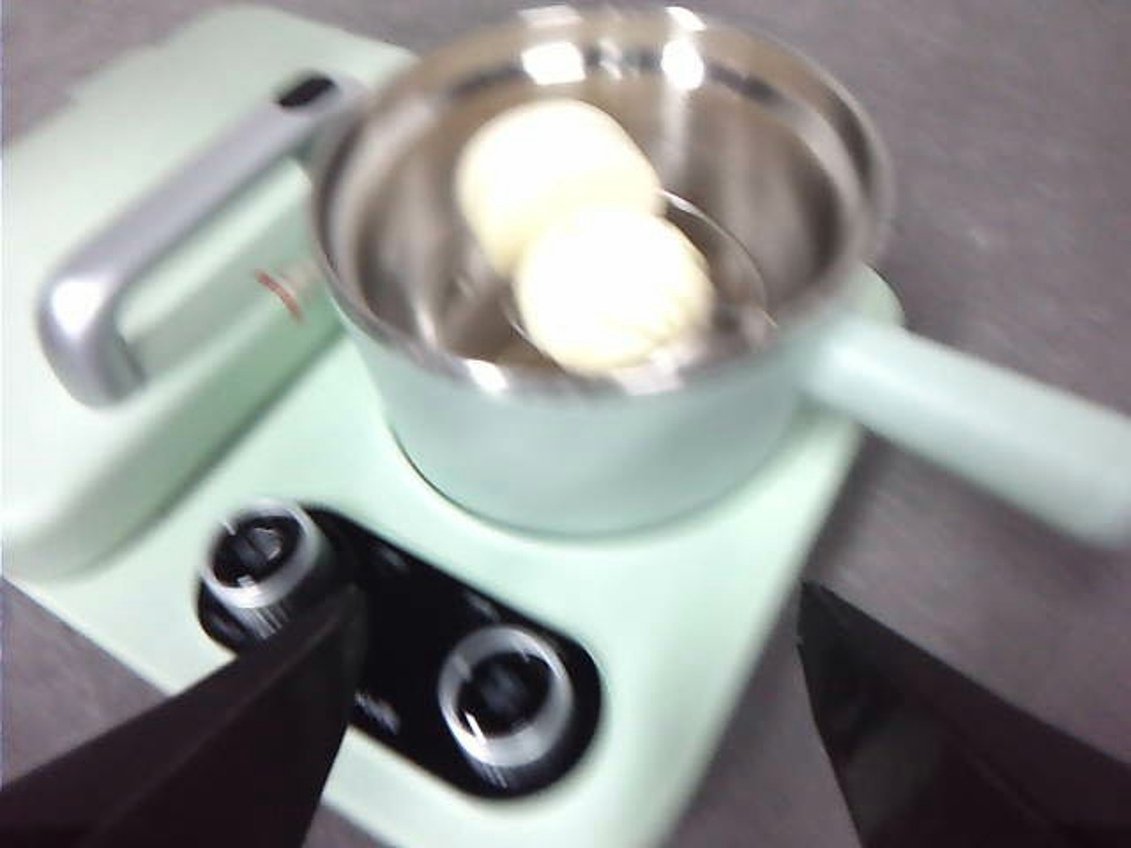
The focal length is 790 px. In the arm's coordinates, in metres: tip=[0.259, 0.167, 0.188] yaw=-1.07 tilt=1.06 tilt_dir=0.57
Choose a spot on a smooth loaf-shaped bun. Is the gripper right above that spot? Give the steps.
Smooth loaf-shaped bun: at (543, 159)
Going straight down, the gripper lands at: (626, 799)
Error right in the image ≈ -0.016 m
Error up in the image ≈ 0.165 m
Image right, in the arm's axes = (cos(yaw), sin(yaw)) = (cos(-1.07), sin(-1.07)) = (0.480, -0.877)
Image up, in the arm's axes = (-sin(yaw), cos(yaw)) = (0.877, 0.480)
Move = error right · image right + error up · image up = -0.016 · (0.480, -0.877) + 0.165 · (0.877, 0.480) = (0.137, 0.093) m
New position = tip + move = (0.259, 0.167) + (0.137, 0.093) = (0.396, 0.260) m
Distance to move = √(0.137² + 0.093²) = 0.166 m
Lined up (within 0.02 m)? 0.166 ≥ 0.02, so no
